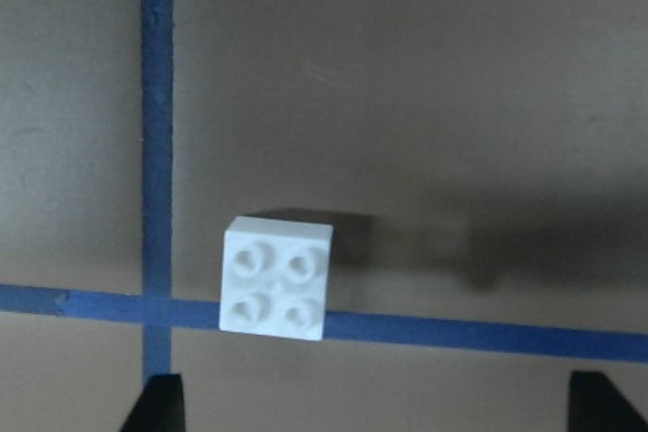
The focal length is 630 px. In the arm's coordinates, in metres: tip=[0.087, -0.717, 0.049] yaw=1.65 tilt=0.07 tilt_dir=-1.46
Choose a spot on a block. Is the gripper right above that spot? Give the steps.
Block: pixel (276, 259)
Spot straight below the gripper: (379, 312)
Error right in the image ≈ -0.030 m
Error up in the image ≈ 0.023 m
Image right, in the arm's axes = (cos(yaw), sin(yaw)) = (cos(1.65), sin(1.65)) = (-0.079, 0.997)
Image up, in the arm's axes = (-sin(yaw), cos(yaw)) = (-0.997, -0.079)
Move = error right × image right + error up × image up = -0.030 × (-0.079, 0.997) + 0.023 × (-0.997, -0.079) = (-0.021, -0.032) m
Target = tip + move = (0.087, -0.717) + (-0.021, -0.032) = (0.066, -0.749) m
Distance to move = √((-0.021)² + (-0.032)²) = 0.038 m
Lined up (within 0.02 m)? 0.038 ≥ 0.02, so no
